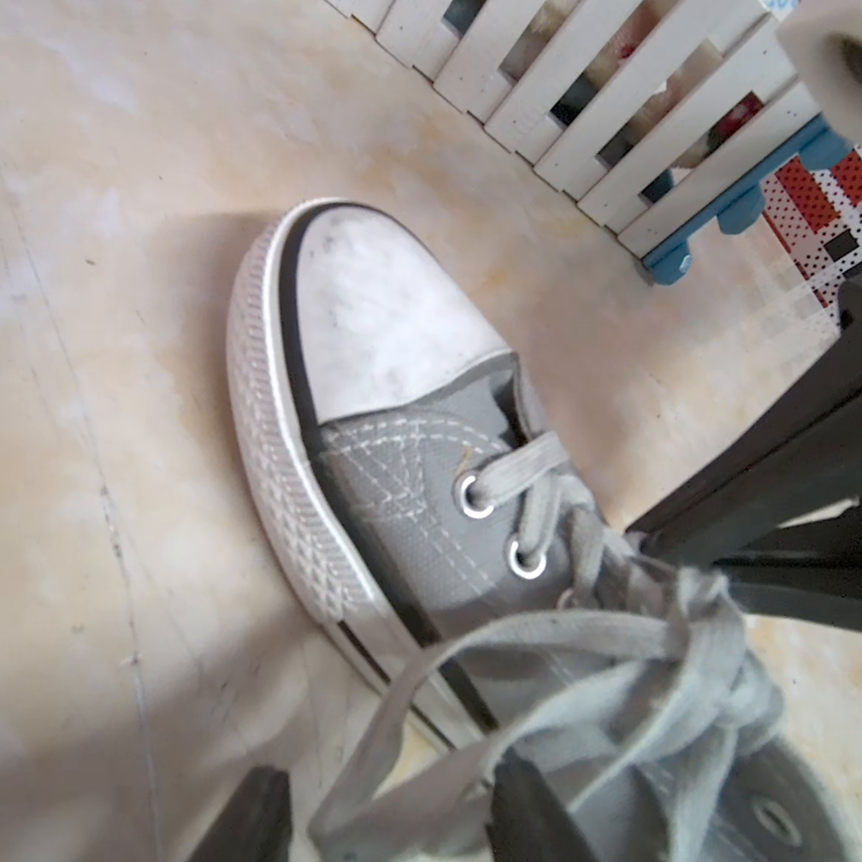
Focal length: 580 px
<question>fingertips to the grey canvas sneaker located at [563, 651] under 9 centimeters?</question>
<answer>yes</answer>
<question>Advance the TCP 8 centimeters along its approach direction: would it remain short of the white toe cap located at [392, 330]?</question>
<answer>no</answer>
